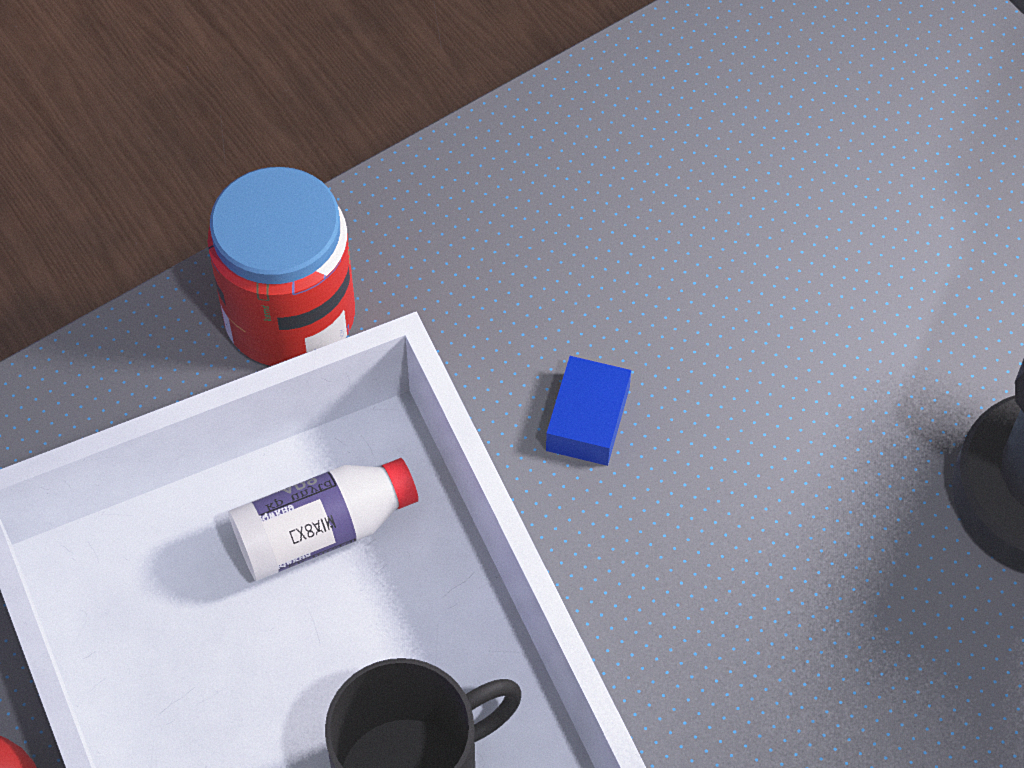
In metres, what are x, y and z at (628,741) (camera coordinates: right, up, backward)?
(0.067, -0.204, -1.259)

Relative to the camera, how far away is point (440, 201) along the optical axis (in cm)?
153.2

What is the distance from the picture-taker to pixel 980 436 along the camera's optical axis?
4.602 feet

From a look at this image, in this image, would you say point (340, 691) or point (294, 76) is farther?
point (294, 76)

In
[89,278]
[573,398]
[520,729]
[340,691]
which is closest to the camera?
[340,691]

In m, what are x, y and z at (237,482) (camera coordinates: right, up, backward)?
(-0.177, -0.063, -1.420)

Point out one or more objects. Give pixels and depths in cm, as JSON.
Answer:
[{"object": "block", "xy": [588, 410], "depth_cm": 142.2}, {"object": "bottle", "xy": [319, 515], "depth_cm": 135.9}]

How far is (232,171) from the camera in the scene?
2.638m

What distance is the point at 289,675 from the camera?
1.355m

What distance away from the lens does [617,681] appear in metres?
1.357

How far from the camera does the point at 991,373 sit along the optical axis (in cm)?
146.6

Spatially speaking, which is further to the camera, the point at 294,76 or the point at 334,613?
the point at 294,76

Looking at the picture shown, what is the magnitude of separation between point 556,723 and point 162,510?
0.948 feet

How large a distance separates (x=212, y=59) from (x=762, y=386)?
4.682 ft

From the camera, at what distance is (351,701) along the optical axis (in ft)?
4.179

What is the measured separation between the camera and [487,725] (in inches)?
51.56

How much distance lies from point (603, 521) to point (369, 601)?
0.520ft

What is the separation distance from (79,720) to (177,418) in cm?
19.3
